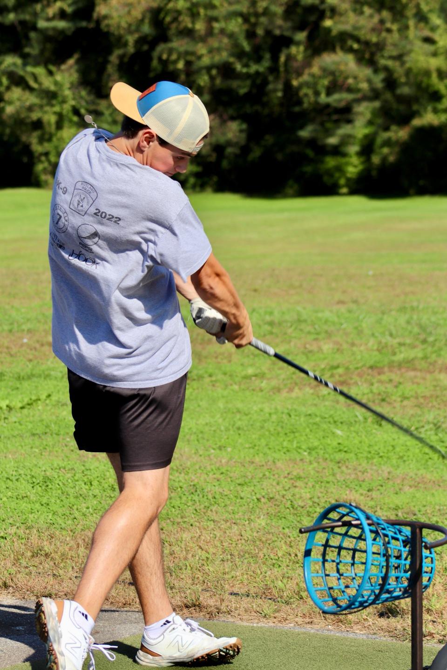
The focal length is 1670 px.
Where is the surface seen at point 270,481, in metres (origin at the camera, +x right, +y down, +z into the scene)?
(0.28, 0.87, 9.81)

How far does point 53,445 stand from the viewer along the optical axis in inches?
437

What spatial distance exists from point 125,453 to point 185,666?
35.0 inches

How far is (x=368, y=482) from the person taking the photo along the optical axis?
9797 millimetres

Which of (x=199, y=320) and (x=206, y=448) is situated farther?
(x=206, y=448)

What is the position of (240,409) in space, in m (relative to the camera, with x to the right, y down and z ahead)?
(0.13, 0.58, 12.96)

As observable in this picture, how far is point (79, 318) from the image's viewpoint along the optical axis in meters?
5.58

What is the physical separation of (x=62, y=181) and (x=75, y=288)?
0.37m

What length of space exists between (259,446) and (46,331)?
7486 millimetres

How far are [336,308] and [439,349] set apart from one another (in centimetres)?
423

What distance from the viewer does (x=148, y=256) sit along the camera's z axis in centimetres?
529

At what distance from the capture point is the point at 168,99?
5.29 meters

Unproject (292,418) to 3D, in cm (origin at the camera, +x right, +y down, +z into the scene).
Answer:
(52, 63, 1250)

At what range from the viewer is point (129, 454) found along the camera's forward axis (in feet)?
18.3

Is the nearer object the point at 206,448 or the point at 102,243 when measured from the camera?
the point at 102,243

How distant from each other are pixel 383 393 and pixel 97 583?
878 centimetres

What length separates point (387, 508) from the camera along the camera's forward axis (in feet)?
29.2

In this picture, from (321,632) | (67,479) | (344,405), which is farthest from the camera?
(344,405)

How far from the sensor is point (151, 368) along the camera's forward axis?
5.55m

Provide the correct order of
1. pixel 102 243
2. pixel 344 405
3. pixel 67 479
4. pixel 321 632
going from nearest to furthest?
pixel 102 243 < pixel 321 632 < pixel 67 479 < pixel 344 405

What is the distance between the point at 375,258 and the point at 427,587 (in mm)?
27133

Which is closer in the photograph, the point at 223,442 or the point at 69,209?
the point at 69,209

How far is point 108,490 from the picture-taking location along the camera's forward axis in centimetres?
948
